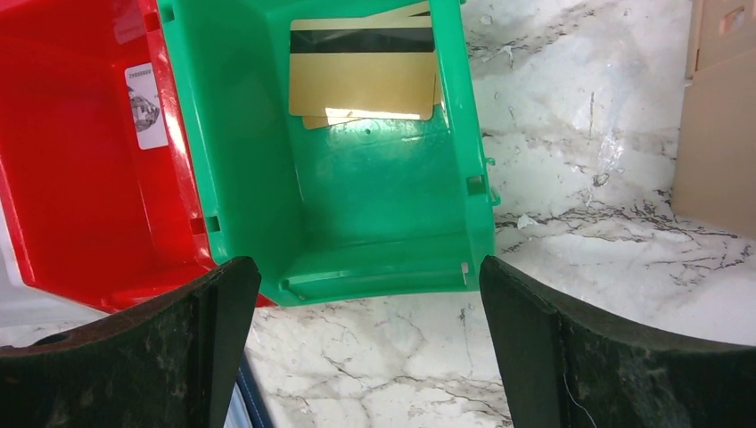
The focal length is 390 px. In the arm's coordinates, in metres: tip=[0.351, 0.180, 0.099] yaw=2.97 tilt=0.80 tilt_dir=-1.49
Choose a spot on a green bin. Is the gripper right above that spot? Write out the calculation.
Green bin: at (353, 202)
Where the gripper would land: (405, 235)
Gap right in the picture ~ -0.032 m
Gap up in the picture ~ 0.019 m
Picture right, in the arm's axes = (cos(yaw), sin(yaw)) = (cos(2.97), sin(2.97)) = (-0.985, 0.171)
Picture up, in the arm's axes = (-sin(yaw), cos(yaw)) = (-0.171, -0.985)
Move = gap right * picture right + gap up * picture up = -0.032 * (-0.985, 0.171) + 0.019 * (-0.171, -0.985) = (0.028, -0.024) m
Target = tip + move = (0.351, 0.180) + (0.028, -0.024) = (0.379, 0.156) m
Length of the move = sqrt(0.028**2 + (-0.024)**2) = 0.037 m
Lined up (within 0.02 m)? 0.037 >= 0.02, so no
